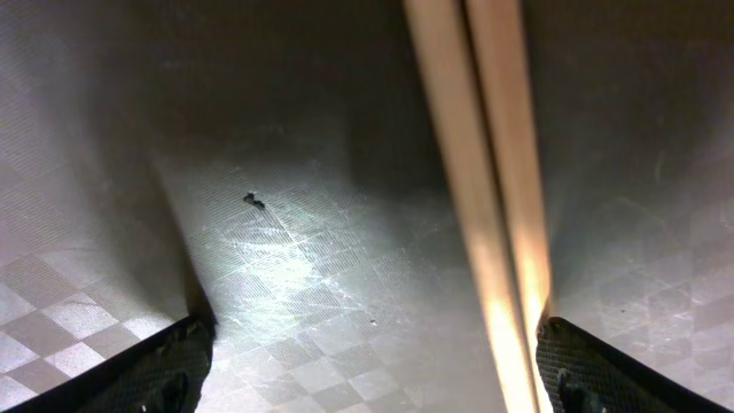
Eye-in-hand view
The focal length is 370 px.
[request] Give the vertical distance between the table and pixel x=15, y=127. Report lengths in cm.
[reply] 0.0cm
